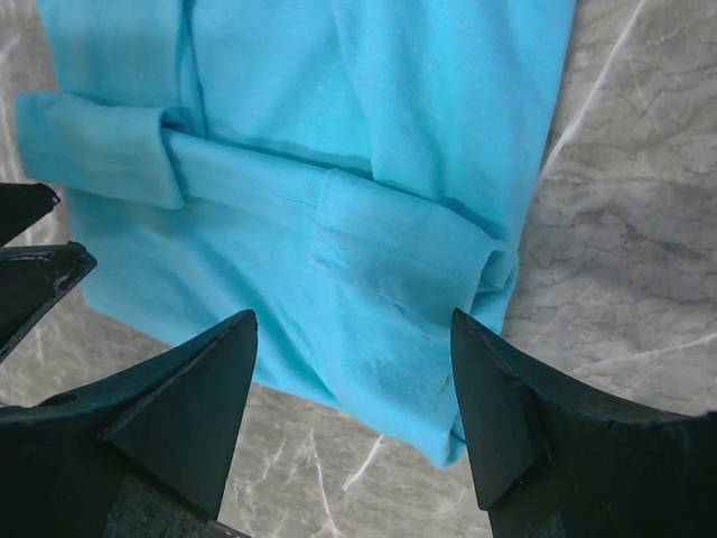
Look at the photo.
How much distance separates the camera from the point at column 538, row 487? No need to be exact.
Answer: Around 7 cm.
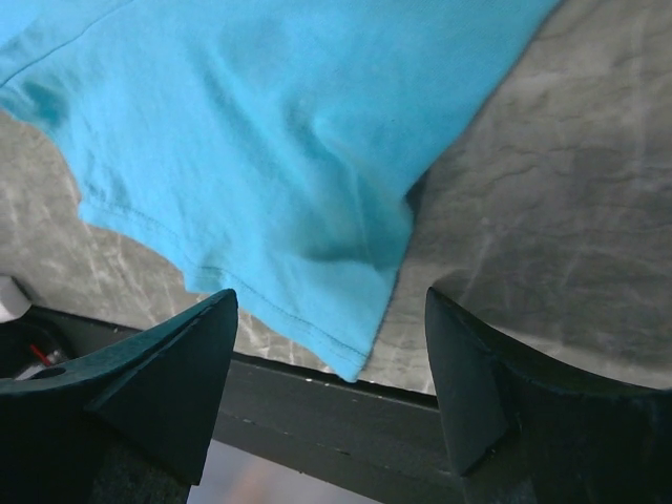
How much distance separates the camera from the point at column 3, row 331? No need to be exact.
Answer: Around 40 cm.
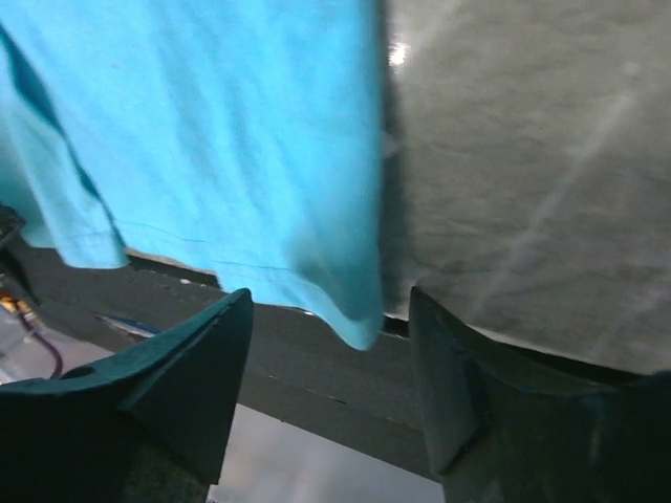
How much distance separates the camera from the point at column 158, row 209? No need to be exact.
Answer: Around 19 cm.
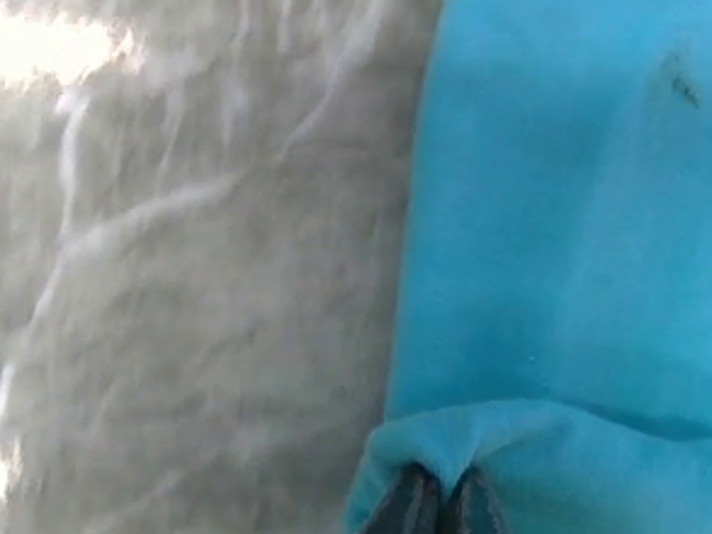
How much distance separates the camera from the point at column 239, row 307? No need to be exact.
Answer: Around 17 cm.
